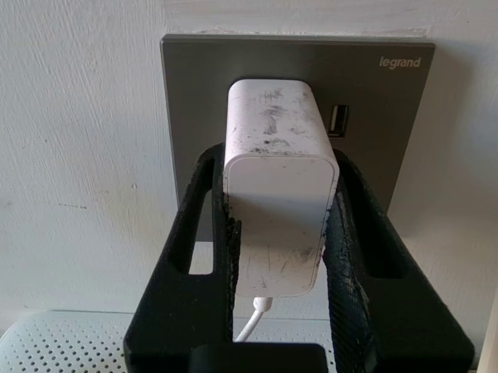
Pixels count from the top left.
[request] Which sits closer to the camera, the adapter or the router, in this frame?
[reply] The adapter
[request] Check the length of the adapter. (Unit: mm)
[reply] 68mm
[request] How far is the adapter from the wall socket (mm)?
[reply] 52mm
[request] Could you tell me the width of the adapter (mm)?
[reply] 28mm
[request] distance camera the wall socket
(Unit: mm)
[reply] 129mm
